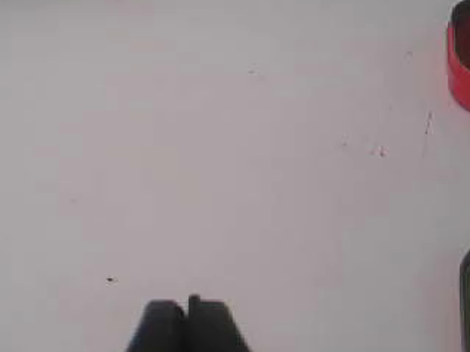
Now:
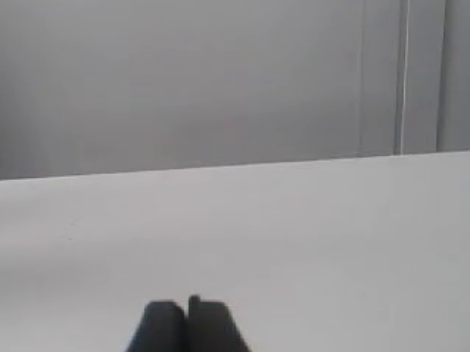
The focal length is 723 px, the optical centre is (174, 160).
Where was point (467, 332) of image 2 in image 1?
[436, 7]
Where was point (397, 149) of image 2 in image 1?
out of view
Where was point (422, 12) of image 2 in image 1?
out of view
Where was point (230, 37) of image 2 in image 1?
out of view
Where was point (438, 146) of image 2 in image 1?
out of view
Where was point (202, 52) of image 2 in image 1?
out of view
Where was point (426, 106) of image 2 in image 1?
out of view
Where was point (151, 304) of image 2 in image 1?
on the gripper
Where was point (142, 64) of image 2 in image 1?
out of view
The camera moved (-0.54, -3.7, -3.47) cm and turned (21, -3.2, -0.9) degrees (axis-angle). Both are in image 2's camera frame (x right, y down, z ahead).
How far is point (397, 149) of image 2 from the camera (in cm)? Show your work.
Match in image 1: out of view, so can't triangulate
Estimated depth ≈ 103.2 cm
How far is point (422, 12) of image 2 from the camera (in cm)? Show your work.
Match in image 1: out of view, so can't triangulate
Estimated depth ≈ 96.0 cm
